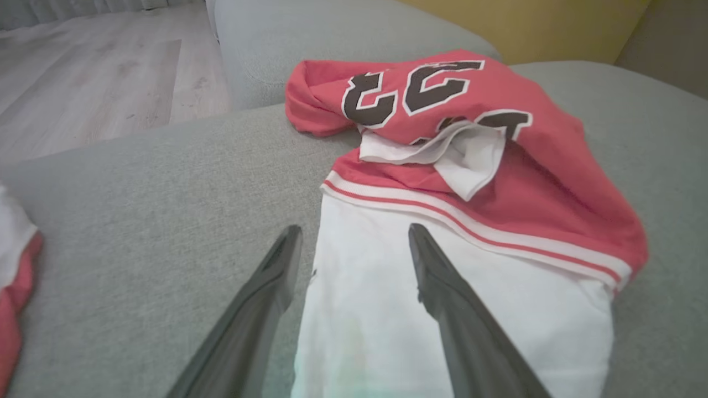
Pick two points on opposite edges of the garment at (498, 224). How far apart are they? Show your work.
Real size ~ 15.1 cm
Edges: (320, 229), (639, 221)
Size in pixels = sqrt((639 - 320)**2 + (229 - 221)**2) = 319 px
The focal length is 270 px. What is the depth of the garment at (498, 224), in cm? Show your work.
Depth = focal length * real size / size in pixels = 270 * 15.1 / 319 = 12.8 cm
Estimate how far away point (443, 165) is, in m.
0.16
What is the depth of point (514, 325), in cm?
11.3
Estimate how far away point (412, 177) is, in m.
0.16
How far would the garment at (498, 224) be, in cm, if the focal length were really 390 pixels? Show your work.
Depth = focal length * real size / size in pixels = 390 * 15.1 / 319 = 18.5 cm
